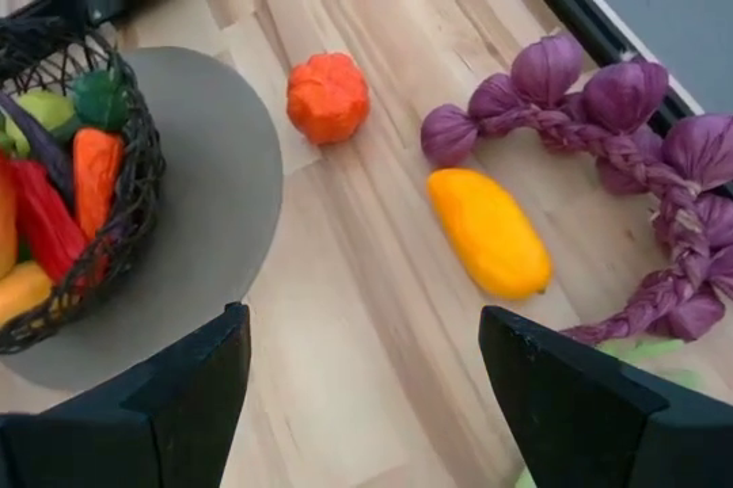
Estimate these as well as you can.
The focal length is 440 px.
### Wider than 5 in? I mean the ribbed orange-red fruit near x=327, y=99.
No.

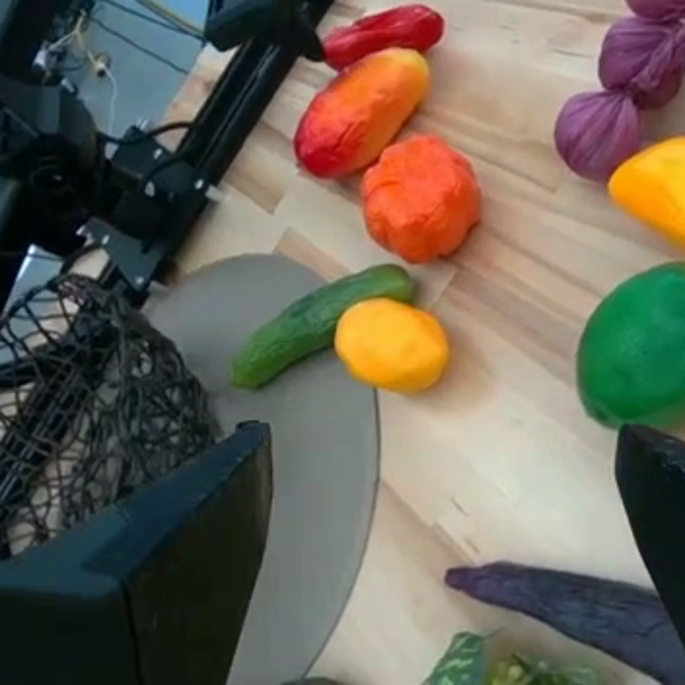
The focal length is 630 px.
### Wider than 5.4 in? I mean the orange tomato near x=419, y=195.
No.

